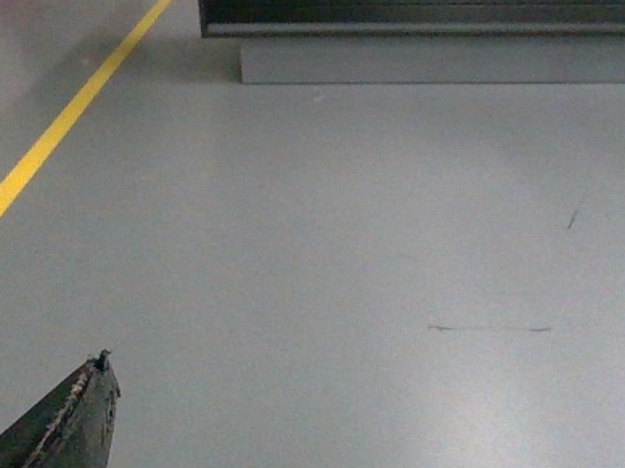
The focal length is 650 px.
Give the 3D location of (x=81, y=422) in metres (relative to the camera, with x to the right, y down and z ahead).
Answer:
(-0.031, 0.025, 0.086)

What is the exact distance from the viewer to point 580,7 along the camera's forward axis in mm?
1667

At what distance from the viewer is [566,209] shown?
1.267m

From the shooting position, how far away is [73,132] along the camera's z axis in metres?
1.566

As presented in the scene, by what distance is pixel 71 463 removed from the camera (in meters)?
0.085

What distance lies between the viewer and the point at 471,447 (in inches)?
31.45

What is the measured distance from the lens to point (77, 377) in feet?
0.299

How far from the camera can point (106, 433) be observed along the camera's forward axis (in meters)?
0.099

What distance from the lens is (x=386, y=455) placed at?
79.1cm

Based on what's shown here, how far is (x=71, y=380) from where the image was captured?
0.090 m
